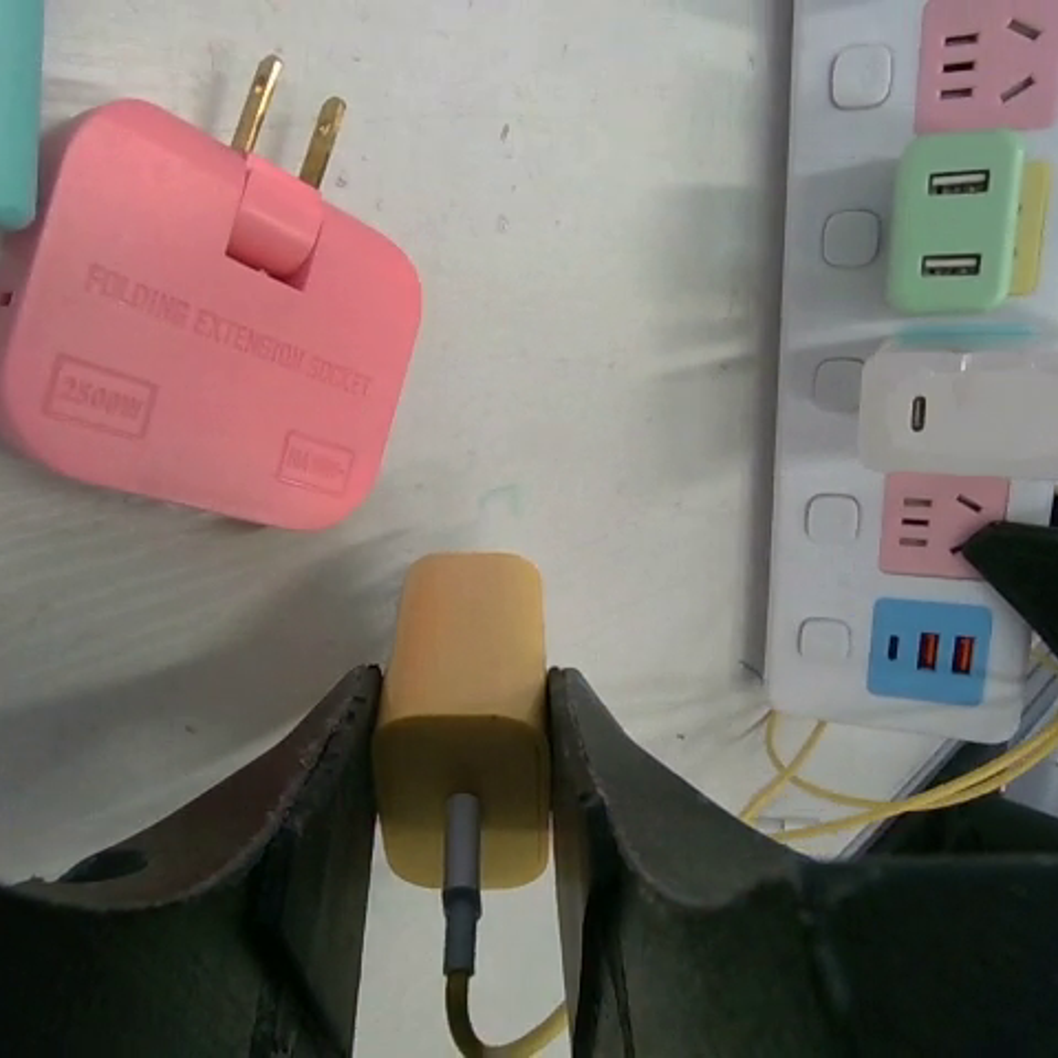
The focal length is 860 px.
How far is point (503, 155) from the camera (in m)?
0.185
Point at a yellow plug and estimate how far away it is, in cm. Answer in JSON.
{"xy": [459, 638], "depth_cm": 13.7}
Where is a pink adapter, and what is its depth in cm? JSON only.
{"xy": [208, 342], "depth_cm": 13.1}
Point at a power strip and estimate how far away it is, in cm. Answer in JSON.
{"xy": [834, 287], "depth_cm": 25.2}
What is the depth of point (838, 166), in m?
0.243
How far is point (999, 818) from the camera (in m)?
0.461
